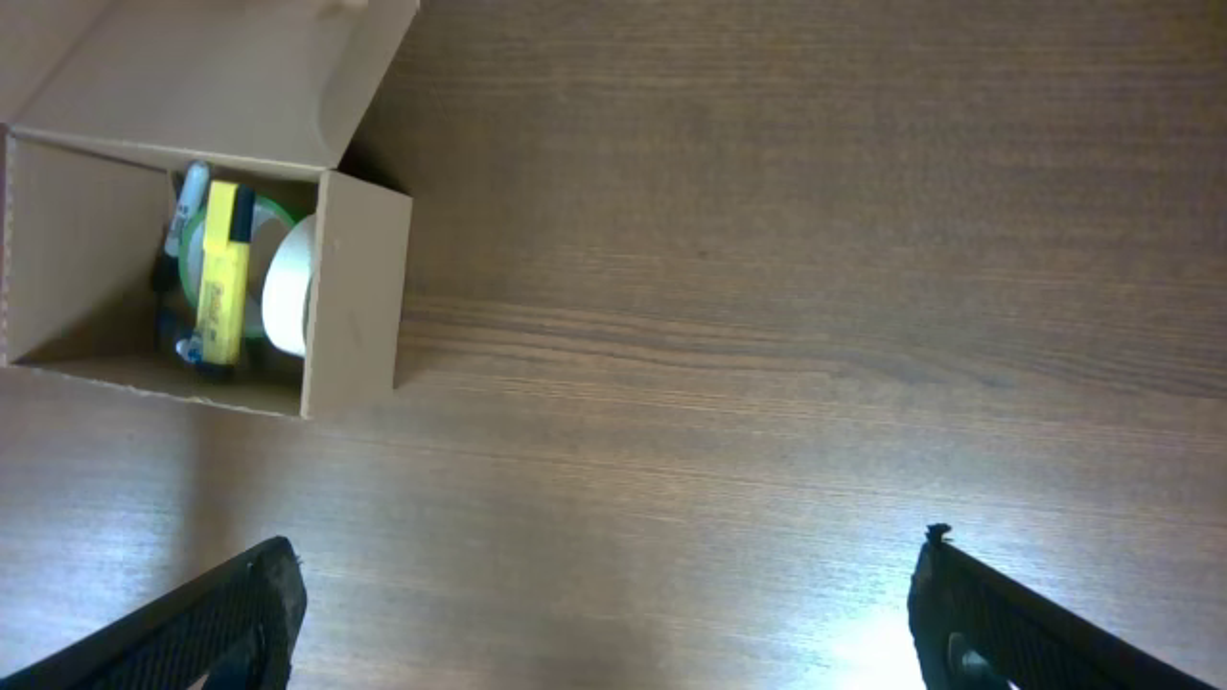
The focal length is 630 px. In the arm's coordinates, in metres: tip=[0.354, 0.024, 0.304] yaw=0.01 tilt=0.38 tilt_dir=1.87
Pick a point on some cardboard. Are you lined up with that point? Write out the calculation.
Cardboard: at (150, 85)
Going straight down, the gripper lands at: (664, 365)
Gap right in the image ≈ -0.297 m
Gap up in the image ≈ 0.163 m
Image right, in the arm's axes = (cos(yaw), sin(yaw)) = (cos(0.01), sin(0.01)) = (1.000, 0.010)
Image up, in the arm's axes = (-sin(yaw), cos(yaw)) = (-0.010, 1.000)
Move = gap right × image right + gap up × image up = -0.297 × (1.000, 0.010) + 0.163 × (-0.010, 1.000) = (-0.299, 0.160) m
New position = tip + move = (0.354, 0.024) + (-0.299, 0.160) = (0.055, 0.184) m
Length of the move = √((-0.299)² + 0.160²) = 0.339 m
Lined up (within 0.02 m)? 0.339 ≥ 0.02, so no
